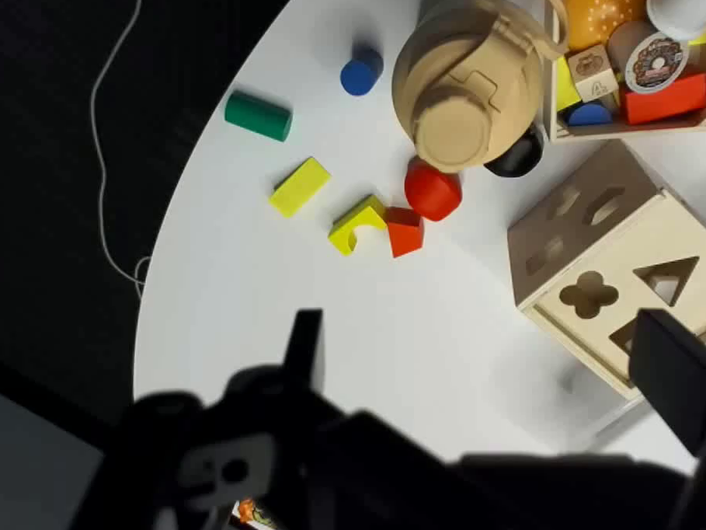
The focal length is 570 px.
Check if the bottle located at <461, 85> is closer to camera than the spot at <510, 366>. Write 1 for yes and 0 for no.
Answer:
1
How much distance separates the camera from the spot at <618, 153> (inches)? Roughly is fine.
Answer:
19 in.
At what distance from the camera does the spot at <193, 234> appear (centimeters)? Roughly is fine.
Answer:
66 cm.
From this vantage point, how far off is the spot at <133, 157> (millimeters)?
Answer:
1496 mm.
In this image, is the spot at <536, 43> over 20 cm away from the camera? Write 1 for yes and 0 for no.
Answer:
1
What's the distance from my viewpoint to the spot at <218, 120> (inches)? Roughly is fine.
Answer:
23 in.
